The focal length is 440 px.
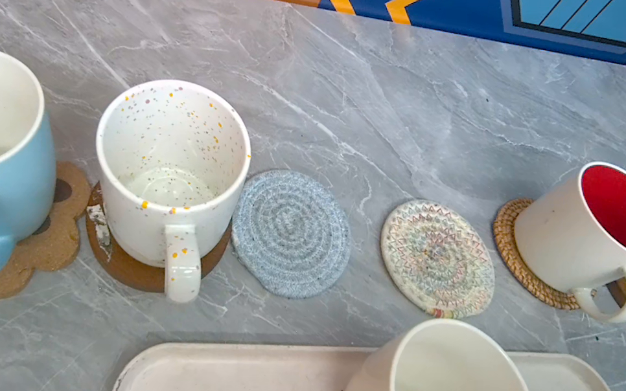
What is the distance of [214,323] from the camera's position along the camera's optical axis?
1.021ft

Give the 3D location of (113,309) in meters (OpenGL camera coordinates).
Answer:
(-0.141, -0.074, -0.292)

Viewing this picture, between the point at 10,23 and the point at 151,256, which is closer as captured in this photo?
the point at 151,256

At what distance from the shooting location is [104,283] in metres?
0.30

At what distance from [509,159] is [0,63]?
483 mm

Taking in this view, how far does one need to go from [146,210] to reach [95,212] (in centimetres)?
11.0

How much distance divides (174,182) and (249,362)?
13.7cm

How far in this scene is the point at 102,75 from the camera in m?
0.38

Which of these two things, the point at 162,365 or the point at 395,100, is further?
the point at 395,100

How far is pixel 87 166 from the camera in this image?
336 mm

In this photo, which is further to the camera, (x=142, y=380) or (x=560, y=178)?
(x=560, y=178)

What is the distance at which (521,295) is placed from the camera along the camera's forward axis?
0.42 metres

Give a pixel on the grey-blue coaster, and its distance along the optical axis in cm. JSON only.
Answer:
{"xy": [291, 234], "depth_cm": 36.1}

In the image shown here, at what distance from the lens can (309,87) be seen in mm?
463

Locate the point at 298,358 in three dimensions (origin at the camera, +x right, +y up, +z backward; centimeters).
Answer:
(-1.3, -10.9, -31.5)

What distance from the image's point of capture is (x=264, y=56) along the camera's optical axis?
46.3 centimetres

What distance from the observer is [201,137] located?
303mm

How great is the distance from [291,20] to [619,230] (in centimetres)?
38.1
